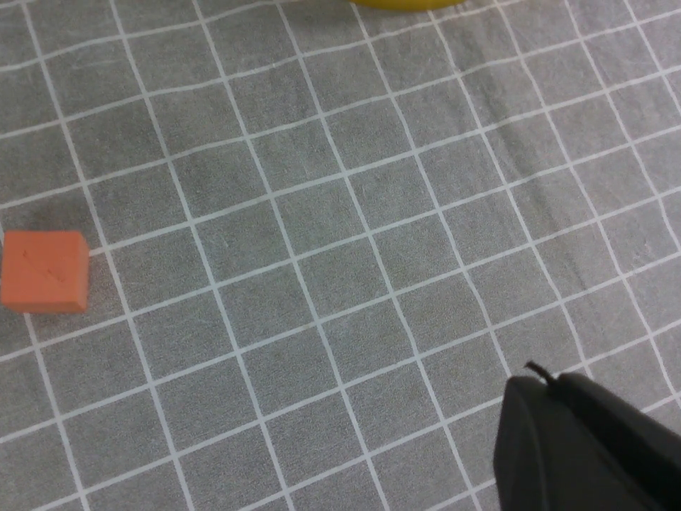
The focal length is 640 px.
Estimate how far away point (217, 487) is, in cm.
33.4
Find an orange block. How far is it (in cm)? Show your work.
Location: (45, 272)
Endpoints: (45, 231), (45, 313)
Apparent size = 313 − 231 = 82 px
Real size ≈ 4.1 cm
Distance from the camera = focal length × real size / apparent size = 640 × 4.1 / 82 = 32.0 cm
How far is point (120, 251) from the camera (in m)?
0.353
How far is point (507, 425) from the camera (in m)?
0.112
